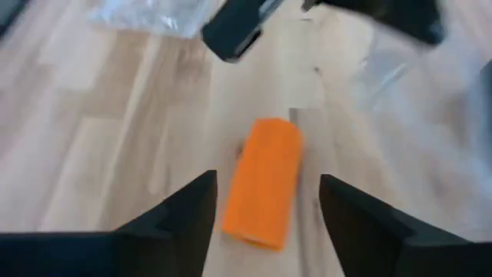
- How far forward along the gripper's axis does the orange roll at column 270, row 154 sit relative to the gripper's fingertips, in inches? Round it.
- 4in.
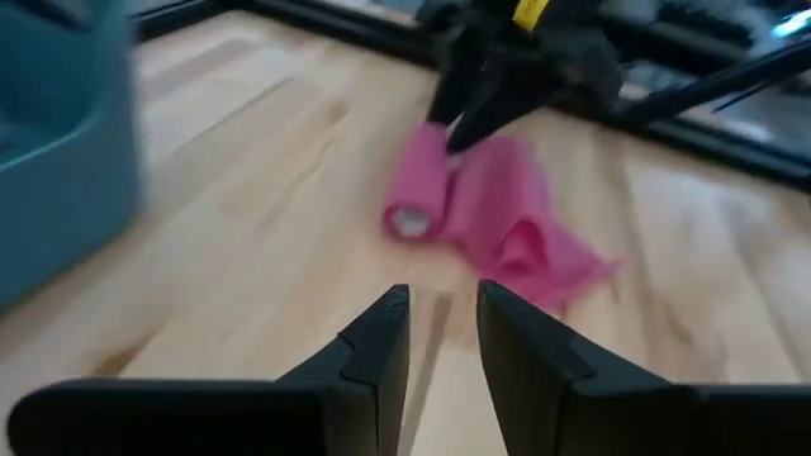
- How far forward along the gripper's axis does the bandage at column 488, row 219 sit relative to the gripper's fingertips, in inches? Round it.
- 7in.
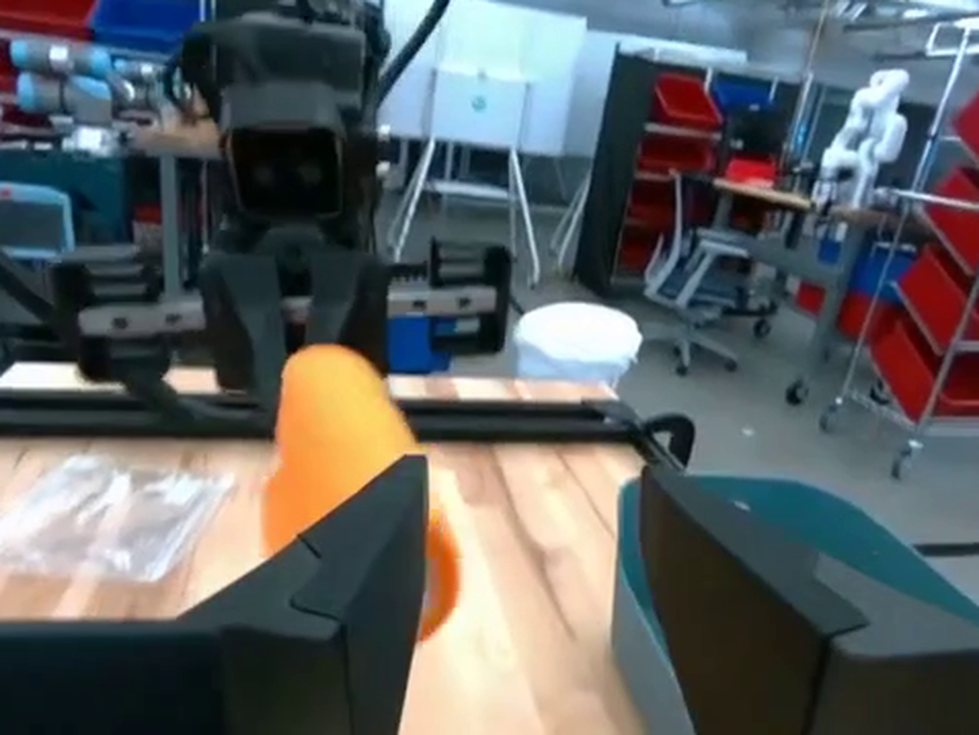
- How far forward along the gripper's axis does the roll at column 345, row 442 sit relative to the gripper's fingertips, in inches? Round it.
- 2in.
